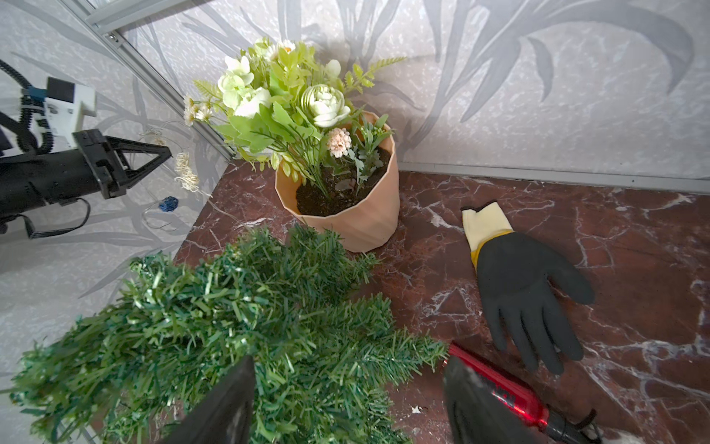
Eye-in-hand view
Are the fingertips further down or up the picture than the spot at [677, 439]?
up

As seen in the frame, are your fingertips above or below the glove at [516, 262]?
below

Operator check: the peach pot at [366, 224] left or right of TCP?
right

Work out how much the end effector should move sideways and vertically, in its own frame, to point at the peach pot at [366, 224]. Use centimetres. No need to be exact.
right: 3, then down: 8

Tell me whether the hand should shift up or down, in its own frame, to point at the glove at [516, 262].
down

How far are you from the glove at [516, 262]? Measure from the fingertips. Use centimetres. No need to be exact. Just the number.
38

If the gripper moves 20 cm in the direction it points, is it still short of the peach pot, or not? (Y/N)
Y

